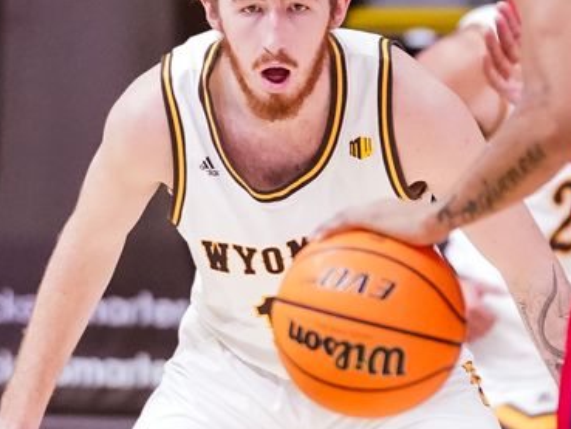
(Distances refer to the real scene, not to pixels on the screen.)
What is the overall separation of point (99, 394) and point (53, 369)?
2947 millimetres

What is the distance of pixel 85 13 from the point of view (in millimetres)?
10872

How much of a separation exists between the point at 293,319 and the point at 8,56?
445 cm

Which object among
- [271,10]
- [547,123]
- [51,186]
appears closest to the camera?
[547,123]

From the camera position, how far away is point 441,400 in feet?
25.7

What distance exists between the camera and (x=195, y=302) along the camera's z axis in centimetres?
832

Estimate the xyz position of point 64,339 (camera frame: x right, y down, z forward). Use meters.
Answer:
(-0.46, 0.26, 7.90)

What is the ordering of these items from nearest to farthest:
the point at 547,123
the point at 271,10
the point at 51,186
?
the point at 547,123 < the point at 271,10 < the point at 51,186

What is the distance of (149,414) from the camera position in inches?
314

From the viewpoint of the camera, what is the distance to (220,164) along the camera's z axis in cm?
782

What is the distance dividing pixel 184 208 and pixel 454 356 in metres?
1.27

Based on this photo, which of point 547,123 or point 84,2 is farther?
point 84,2

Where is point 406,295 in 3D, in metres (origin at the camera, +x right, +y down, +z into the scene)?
(0.21, 0.14, 6.52)

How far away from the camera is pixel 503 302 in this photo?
1108cm

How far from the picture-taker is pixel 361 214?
654cm

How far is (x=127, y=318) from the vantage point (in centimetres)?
1086

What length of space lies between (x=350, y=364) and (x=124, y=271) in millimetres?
4312

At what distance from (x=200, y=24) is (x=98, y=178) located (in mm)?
3316

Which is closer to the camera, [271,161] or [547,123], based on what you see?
[547,123]

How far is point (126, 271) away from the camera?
35.7ft

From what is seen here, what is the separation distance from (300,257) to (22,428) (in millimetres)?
1377

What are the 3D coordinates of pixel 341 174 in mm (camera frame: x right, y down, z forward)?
(115, -83, 7847)

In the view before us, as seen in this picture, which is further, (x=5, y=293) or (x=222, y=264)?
(x=5, y=293)
